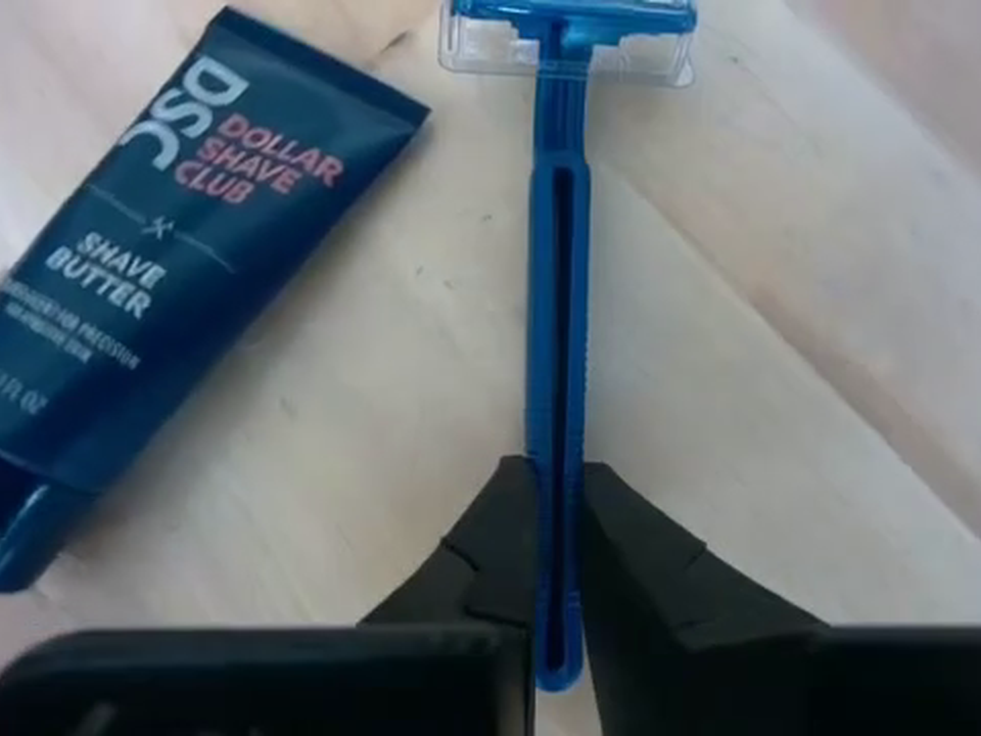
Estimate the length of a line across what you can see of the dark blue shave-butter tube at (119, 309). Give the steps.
True span: about 3.3 cm
Edge pixels: (32, 239), (200, 376)
Apparent span = sqrt((200 - 32)^2 + (376 - 239)^2) = 217 px
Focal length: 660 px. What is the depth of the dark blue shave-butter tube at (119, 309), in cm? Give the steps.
Distance = focal length * true span / apparent span = 660 * 3.3 / 217 = 10.0 cm
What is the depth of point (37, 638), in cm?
11.0
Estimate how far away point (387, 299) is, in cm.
11.7
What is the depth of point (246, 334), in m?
0.116
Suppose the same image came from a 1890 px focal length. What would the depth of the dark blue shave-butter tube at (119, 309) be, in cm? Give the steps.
Distance = focal length * true span / apparent span = 1890 * 3.3 / 217 = 28.7 cm
